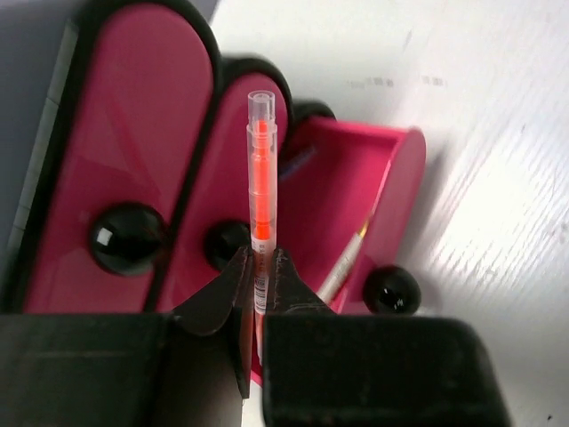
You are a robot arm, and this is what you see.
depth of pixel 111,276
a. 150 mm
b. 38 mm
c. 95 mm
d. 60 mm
a. 150 mm

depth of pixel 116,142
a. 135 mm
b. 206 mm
a. 135 mm

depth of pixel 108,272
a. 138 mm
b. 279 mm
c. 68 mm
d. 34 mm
a. 138 mm

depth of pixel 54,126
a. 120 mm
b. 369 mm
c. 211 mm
a. 120 mm

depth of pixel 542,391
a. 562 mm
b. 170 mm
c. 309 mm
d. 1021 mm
b. 170 mm

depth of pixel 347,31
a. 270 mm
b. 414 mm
a. 270 mm

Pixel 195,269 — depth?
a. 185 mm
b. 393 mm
a. 185 mm

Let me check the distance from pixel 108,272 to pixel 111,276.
13 mm

